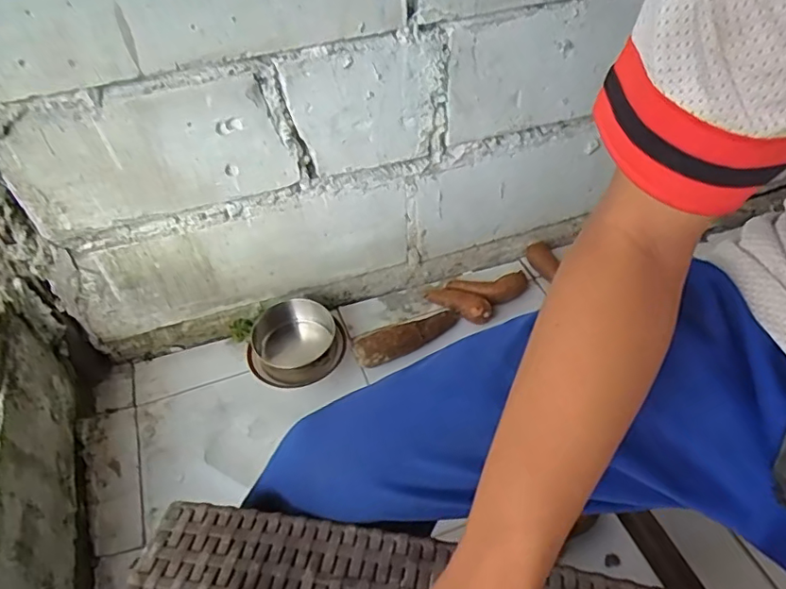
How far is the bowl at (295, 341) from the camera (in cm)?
98.4
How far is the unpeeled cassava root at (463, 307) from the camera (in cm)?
106.3
